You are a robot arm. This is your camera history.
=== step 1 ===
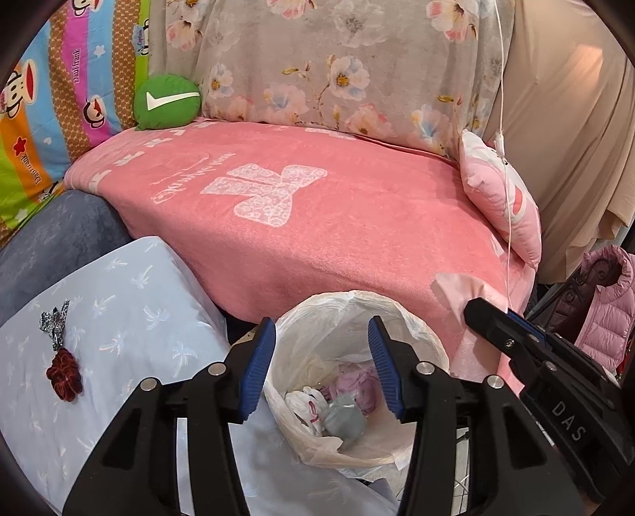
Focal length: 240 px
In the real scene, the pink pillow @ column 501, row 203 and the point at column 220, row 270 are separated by 671 millimetres, point to point.
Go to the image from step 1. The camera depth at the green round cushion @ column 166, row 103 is 779 millimetres.
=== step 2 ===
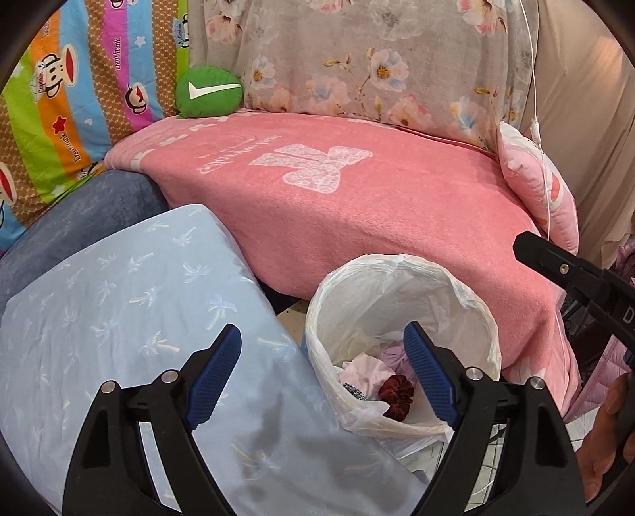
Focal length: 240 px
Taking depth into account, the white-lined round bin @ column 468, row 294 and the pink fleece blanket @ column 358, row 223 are 201 millimetres apart.
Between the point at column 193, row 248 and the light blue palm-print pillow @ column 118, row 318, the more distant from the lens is the point at column 193, row 248.
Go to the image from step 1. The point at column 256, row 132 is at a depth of 786 millimetres.
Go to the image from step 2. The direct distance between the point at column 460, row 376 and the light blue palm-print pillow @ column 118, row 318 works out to 375 millimetres.
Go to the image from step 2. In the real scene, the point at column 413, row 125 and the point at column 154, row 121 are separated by 1156 millimetres, point to point.
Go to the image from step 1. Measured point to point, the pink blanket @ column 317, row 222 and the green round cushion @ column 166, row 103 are 1021 millimetres apart.
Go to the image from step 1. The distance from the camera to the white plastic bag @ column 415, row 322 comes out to 337 millimetres.
